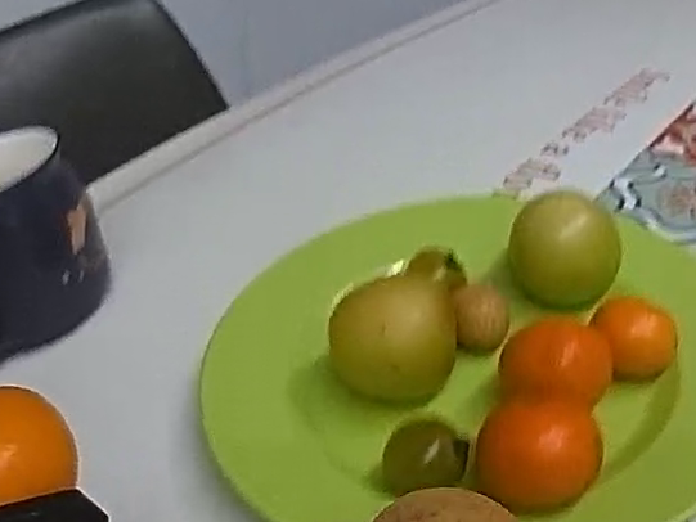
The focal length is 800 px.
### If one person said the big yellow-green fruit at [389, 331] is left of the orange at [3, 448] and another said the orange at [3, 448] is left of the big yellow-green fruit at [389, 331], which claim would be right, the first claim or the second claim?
The second claim

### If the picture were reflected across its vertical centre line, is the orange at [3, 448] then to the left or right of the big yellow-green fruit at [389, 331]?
Right

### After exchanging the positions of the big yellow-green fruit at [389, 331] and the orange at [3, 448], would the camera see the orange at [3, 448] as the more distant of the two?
Yes

